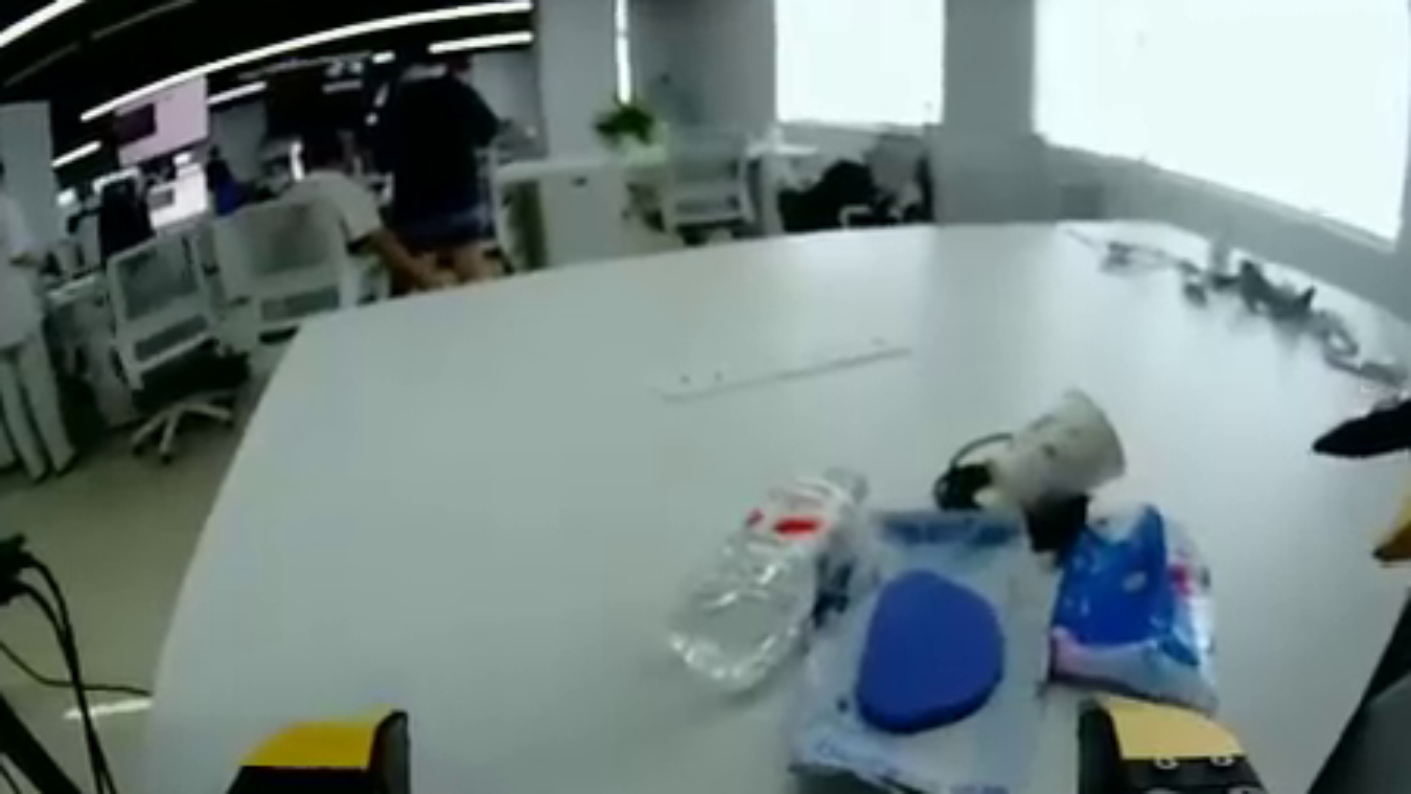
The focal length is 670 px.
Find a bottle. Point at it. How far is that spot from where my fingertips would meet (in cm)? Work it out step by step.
Where the fingertips would meet: at (710, 689), depth ≈ 12.4 cm
Bottle: at (744, 616), depth ≈ 34.9 cm
Ahead = object depth - fingertip depth = 34.9 - 12.4 = 22.5 cm
Right of the fingertips ≈ 1.4 cm
Down from the fingertips ≈ 4.8 cm
Distance = √(ahead² + right² + down²) = √(22.5² + 1.4² + 4.8²) = 23.0 cm
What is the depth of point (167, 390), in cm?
219.6
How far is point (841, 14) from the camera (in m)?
3.461
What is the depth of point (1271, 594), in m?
0.330
